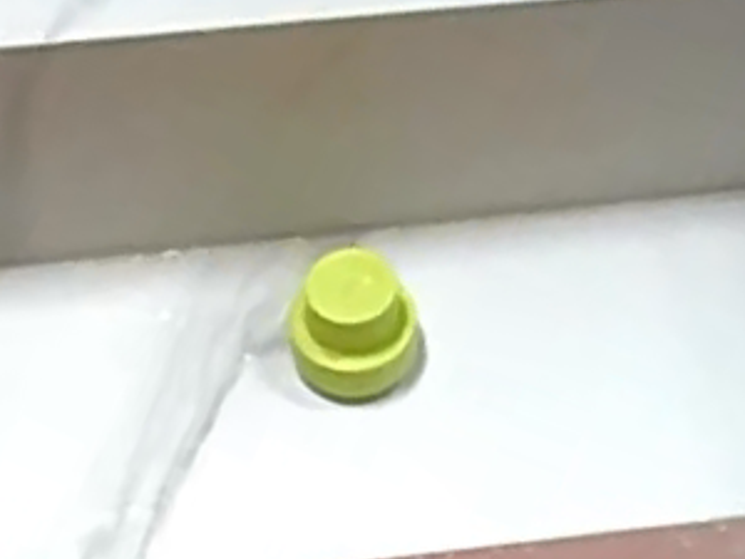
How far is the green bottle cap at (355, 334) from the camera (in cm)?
51.8
